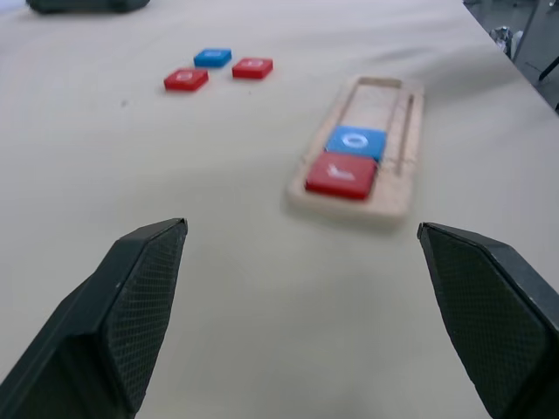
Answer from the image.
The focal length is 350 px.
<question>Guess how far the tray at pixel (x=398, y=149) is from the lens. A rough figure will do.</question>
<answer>That's 7 in.</answer>
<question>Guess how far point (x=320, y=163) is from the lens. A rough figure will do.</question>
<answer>That's 7 in.</answer>
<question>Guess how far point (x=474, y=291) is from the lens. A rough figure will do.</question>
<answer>That's 3 in.</answer>
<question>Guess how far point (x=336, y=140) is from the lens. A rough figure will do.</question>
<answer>That's 7 in.</answer>
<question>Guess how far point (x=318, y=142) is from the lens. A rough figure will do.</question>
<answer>That's 8 in.</answer>
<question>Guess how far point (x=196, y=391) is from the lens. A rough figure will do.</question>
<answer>That's 3 in.</answer>
